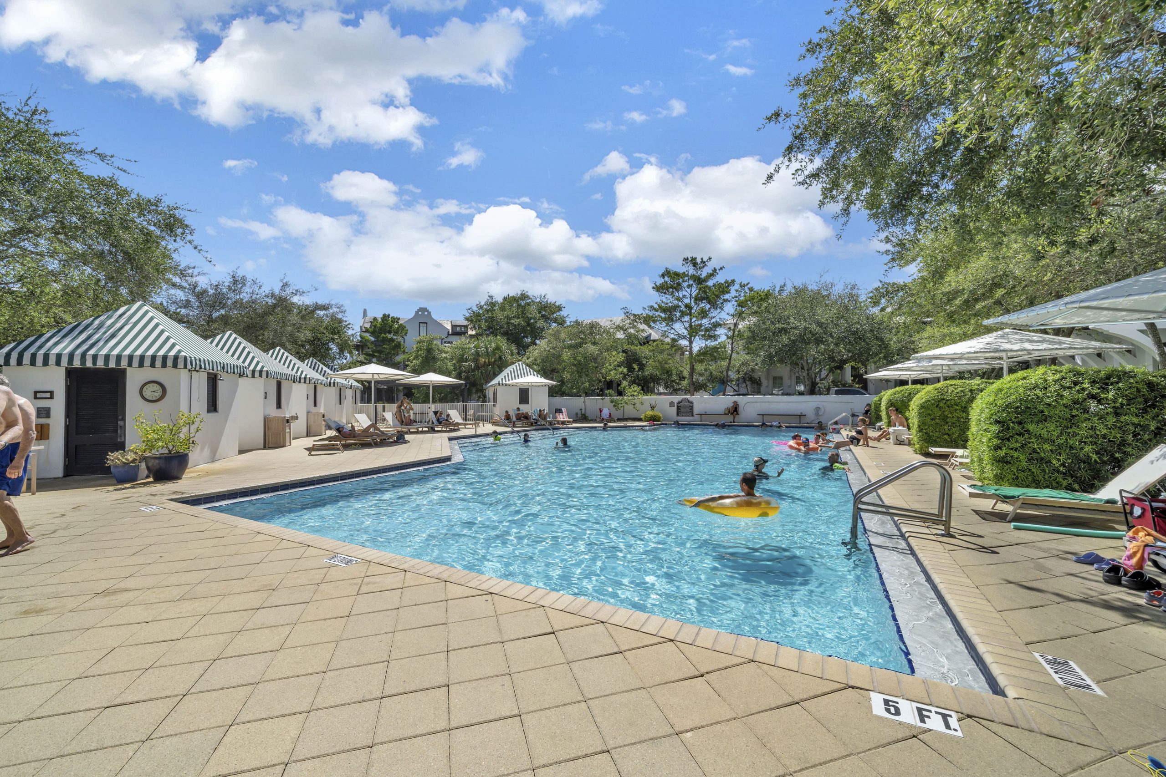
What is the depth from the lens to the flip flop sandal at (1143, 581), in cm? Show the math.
Edge pixels: (1121, 583), (1161, 583)
Physical size parallel to the image plane ≈ 28.0 cm
Size in the image = 1161 - 1121 = 40 px
Focal length ≈ 480 px
Distance from the camera = focal length × physical size / size in the image = 480 × 28.0 / 40 = 336.0 cm
